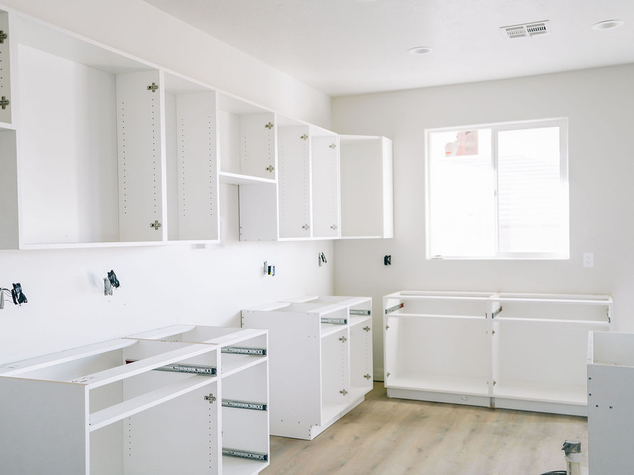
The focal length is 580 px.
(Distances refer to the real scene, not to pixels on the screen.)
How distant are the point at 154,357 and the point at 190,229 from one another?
2.98ft

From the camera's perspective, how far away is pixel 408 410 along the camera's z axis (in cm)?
447

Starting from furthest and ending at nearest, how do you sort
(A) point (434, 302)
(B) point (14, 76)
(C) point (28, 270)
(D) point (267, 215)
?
1. (A) point (434, 302)
2. (D) point (267, 215)
3. (C) point (28, 270)
4. (B) point (14, 76)

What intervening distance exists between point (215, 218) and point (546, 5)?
2.22 m

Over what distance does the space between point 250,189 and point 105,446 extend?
186 cm

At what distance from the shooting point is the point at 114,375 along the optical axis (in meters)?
2.17

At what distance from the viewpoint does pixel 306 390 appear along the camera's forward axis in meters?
3.84

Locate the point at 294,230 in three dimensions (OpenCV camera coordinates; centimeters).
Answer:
(-17, -5, 431)

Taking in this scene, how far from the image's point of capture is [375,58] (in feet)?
14.0

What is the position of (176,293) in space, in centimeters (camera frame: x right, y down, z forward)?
(-81, 33, 331)

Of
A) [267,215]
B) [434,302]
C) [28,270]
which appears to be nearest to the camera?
[28,270]

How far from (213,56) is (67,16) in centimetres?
121

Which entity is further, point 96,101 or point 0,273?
point 96,101

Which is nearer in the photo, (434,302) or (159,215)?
(159,215)

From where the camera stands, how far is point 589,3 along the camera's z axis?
10.7ft

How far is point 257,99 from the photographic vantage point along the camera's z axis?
4.19 meters

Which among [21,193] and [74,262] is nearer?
[21,193]

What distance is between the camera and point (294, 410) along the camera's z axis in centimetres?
388

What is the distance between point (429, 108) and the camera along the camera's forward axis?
205 inches

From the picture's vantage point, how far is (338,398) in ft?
14.4

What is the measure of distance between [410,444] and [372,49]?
2.67 meters

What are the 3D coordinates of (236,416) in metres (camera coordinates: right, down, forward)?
(-0.46, 1.02, 3.27)

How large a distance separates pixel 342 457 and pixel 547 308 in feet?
7.48
